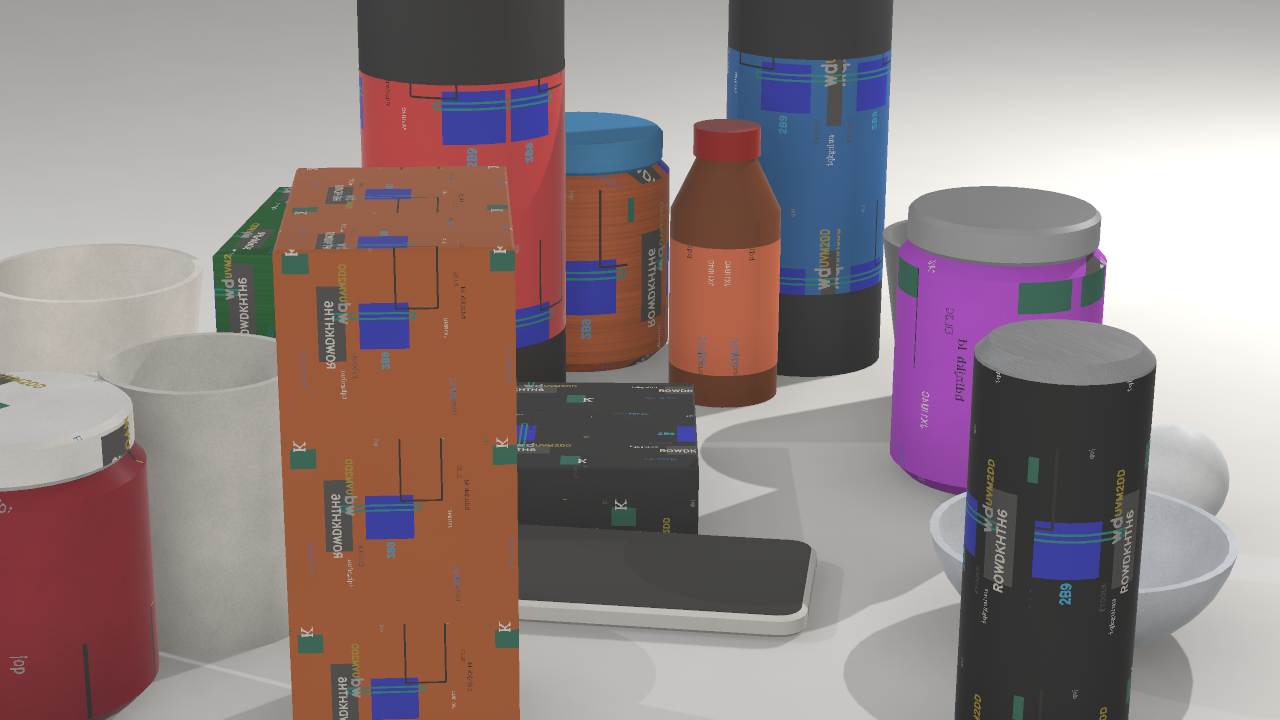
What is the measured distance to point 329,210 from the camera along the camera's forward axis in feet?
2.127

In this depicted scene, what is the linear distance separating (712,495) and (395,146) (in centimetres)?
19.7

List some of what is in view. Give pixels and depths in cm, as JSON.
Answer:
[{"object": "box", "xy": [399, 442], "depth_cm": 62.5}, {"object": "mug", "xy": [210, 485], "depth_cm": 75.6}]

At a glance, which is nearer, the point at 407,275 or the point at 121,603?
the point at 407,275

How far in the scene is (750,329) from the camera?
101.6cm

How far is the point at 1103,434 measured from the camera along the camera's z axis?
65.3 cm

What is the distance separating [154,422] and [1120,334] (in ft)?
1.027

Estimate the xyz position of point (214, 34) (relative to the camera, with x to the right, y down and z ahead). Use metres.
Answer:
(-0.367, -0.281, 1.964)

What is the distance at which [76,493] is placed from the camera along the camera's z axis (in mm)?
695

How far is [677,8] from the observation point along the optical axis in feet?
6.944

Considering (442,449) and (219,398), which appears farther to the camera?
(219,398)

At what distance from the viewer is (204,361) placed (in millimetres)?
812

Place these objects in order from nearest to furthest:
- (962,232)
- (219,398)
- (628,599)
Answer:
(219,398)
(628,599)
(962,232)

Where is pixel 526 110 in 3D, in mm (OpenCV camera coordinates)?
(-47, -104, 947)

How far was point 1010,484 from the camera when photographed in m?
0.663

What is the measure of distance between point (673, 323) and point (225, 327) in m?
0.200

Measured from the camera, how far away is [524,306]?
971 mm

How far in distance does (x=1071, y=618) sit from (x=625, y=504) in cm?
24.2
